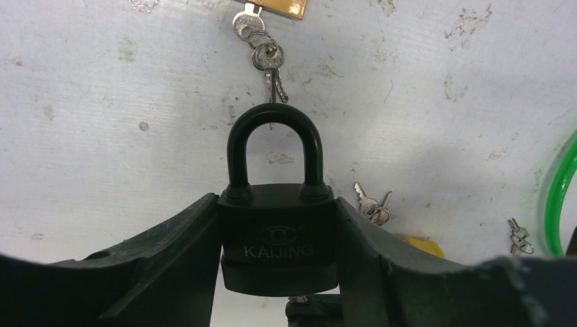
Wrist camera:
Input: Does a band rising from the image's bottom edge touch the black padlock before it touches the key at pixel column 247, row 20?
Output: yes
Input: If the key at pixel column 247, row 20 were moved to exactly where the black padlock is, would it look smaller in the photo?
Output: no
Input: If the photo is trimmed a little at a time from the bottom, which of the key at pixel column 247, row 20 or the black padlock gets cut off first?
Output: the black padlock
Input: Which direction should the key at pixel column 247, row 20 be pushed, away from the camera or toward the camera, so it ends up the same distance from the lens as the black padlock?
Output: toward the camera
